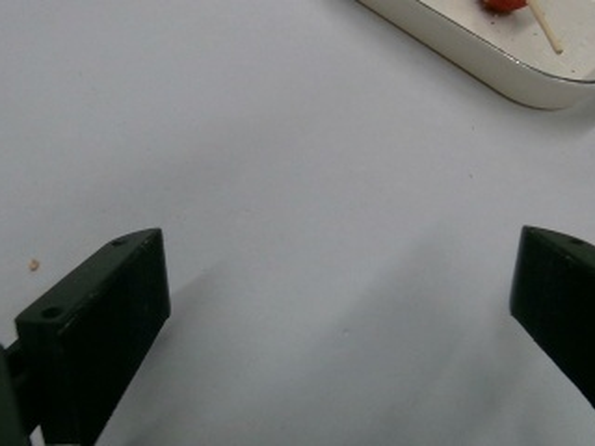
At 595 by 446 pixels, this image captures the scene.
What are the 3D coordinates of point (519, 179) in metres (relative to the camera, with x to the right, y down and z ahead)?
(0.079, -0.015, 0.142)

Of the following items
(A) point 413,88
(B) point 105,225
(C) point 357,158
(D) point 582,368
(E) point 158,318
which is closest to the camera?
(D) point 582,368

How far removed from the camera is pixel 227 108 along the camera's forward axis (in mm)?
150

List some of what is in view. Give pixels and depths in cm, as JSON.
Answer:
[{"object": "tiny crumb", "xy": [34, 264], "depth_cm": 11.2}, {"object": "white tray", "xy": [517, 78], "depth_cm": 15.1}]

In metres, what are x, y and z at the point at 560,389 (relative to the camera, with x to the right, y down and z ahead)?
(0.069, 0.044, 0.105)

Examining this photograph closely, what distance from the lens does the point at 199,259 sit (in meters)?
0.12

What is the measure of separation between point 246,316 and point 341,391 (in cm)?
3.1

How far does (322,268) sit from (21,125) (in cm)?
11.5

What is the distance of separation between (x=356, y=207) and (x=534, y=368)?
0.220 feet

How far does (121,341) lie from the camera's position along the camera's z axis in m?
0.07

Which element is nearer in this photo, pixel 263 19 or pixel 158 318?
pixel 158 318

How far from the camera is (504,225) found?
13.1cm

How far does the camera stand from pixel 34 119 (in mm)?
140

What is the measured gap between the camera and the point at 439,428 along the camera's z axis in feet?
0.32

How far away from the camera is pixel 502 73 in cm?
15.4

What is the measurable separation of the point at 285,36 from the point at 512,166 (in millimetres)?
107

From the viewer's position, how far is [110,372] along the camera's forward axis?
0.231ft

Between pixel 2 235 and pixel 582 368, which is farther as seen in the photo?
pixel 2 235
